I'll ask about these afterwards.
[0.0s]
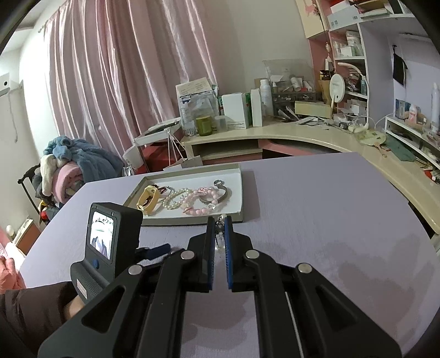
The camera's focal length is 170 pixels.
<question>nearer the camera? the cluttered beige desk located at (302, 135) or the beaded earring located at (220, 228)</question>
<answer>beaded earring</answer>
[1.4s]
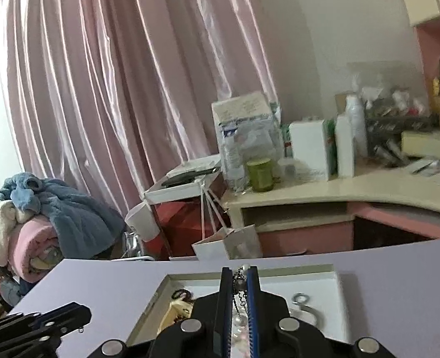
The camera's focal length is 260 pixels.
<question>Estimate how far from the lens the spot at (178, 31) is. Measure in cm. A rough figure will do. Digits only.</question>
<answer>101</answer>
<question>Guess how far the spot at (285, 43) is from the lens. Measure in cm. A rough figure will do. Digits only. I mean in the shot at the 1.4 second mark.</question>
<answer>94</answer>
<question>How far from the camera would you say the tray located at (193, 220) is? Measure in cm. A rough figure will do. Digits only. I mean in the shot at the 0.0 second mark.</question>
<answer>32</answer>
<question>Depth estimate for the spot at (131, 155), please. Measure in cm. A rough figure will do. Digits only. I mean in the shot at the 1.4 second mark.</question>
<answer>114</answer>
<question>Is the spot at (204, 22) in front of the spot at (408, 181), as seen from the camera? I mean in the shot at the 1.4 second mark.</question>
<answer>no</answer>
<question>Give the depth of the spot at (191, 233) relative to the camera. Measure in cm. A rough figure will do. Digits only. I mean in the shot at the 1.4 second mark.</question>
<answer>82</answer>
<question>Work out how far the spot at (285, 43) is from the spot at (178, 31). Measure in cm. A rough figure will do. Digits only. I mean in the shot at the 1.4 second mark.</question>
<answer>47</answer>
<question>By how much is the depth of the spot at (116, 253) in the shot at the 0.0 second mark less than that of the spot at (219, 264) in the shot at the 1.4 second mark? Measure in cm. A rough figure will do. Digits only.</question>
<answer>36</answer>
